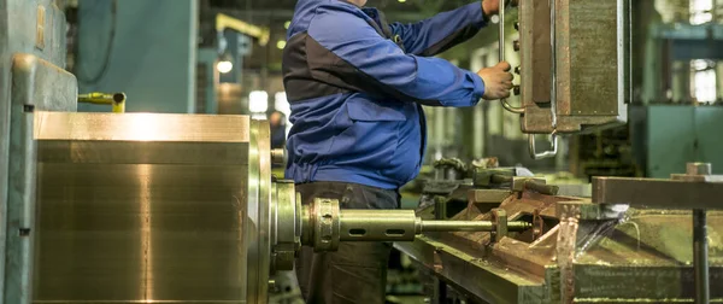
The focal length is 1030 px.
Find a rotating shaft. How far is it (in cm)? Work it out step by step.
Pixel: (378, 226)
Opposite edges: (304, 226), (530, 226)
Span in pixels = 530 − 304 = 226 px
Actual span ≈ 74.2 cm
Depth = focal length × actual span / span in pixels = 1030 × 74.2 / 226 = 338.2 cm
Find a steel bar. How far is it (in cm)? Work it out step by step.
Pixel: (456, 226)
Opposite edges: (419, 226), (493, 226)
Span in pixels = 493 − 419 = 74 px
Actual span ≈ 24.9 cm
Depth = focal length × actual span / span in pixels = 1030 × 24.9 / 74 = 346.6 cm
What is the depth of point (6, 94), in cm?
298.4
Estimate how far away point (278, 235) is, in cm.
320.0
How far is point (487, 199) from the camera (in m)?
4.041
